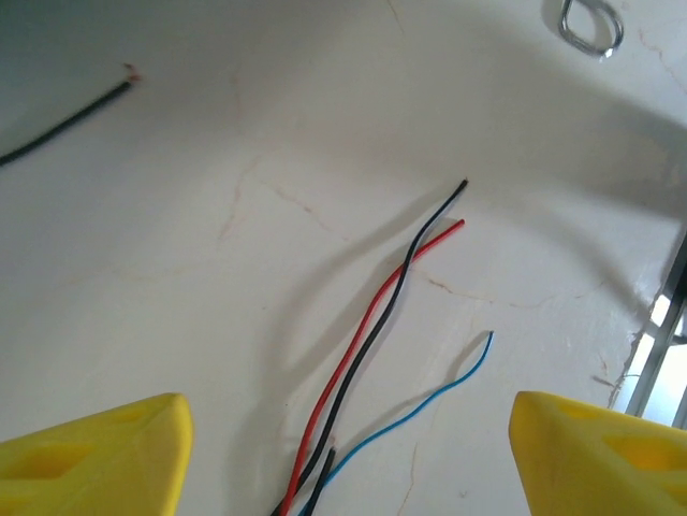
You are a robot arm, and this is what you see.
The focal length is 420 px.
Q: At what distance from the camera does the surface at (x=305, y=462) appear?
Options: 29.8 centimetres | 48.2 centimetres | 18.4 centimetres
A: 18.4 centimetres
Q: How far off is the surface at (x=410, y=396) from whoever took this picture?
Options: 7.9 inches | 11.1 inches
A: 7.9 inches
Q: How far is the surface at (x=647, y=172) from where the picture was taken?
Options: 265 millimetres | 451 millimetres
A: 265 millimetres
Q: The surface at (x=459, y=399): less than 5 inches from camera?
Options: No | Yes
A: No
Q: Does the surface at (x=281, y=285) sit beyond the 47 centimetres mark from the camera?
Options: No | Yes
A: No
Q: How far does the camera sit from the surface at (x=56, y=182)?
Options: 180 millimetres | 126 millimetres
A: 180 millimetres
